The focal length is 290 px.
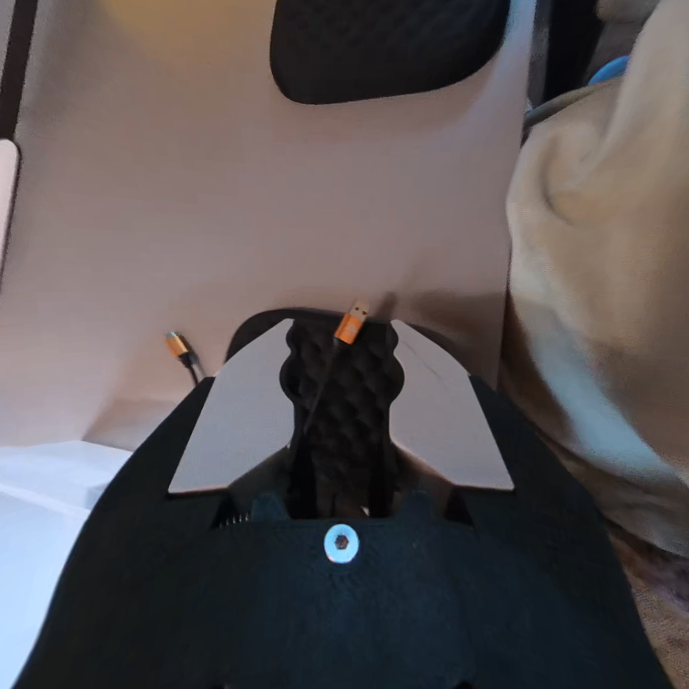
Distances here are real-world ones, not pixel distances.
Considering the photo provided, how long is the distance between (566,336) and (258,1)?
0.39 meters

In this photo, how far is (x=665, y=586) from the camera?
24.5 centimetres

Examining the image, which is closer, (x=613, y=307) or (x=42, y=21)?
(x=613, y=307)

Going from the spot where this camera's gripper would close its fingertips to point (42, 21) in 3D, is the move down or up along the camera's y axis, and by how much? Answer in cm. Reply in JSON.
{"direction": "up", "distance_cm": 39.0}

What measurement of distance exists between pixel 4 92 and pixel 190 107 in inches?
12.10

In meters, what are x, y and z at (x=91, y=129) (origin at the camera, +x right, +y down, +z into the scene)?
(-0.279, -0.237, 0.319)

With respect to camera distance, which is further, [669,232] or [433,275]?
[433,275]

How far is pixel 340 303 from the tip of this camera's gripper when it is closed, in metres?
0.09

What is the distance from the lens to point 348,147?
0.23 metres

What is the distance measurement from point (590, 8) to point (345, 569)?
1.570 feet

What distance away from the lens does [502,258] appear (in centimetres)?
19.6

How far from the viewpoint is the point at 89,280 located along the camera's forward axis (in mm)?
303

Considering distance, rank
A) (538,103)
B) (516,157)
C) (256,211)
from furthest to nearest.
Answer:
(538,103)
(256,211)
(516,157)

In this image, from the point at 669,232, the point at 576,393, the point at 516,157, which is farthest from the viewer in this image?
the point at 516,157

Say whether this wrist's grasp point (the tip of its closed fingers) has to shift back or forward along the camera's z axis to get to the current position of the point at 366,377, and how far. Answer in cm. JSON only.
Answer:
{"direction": "forward", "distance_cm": 5.3}

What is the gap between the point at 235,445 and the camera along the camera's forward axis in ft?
0.23

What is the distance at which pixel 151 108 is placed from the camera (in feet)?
0.97

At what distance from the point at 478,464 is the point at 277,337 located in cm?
7.9

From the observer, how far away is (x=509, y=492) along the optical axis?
0.06 metres

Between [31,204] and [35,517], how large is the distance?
34.7cm

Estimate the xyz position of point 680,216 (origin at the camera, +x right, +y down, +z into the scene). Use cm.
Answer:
(14.5, -5.5, 12.5)

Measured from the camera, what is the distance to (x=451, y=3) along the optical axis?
0.20 m

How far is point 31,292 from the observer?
326mm

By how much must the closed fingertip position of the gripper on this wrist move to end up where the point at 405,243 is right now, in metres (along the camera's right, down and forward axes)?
(0.046, -0.066, 0.072)

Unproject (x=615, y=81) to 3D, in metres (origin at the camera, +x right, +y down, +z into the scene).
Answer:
(0.173, -0.168, 0.185)

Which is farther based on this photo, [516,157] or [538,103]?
[538,103]

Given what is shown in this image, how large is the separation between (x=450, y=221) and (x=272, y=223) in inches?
5.69
